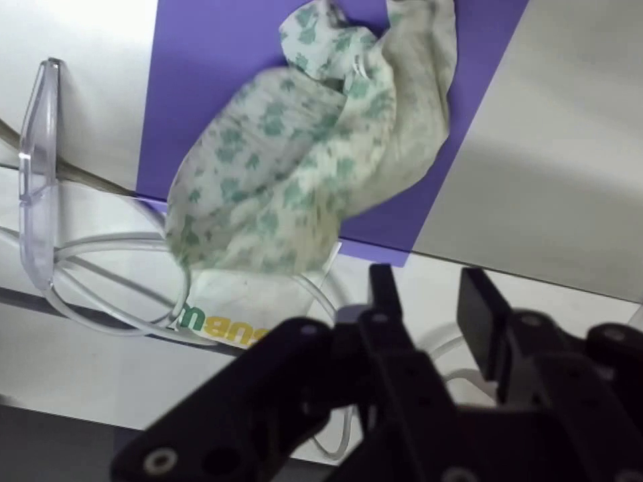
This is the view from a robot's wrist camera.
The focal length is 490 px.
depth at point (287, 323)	12.2 cm
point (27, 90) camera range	38.8 cm
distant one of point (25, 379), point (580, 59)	point (25, 379)
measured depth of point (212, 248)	39.4 cm
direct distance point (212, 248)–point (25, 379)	32.0 cm
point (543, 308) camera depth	52.3 cm
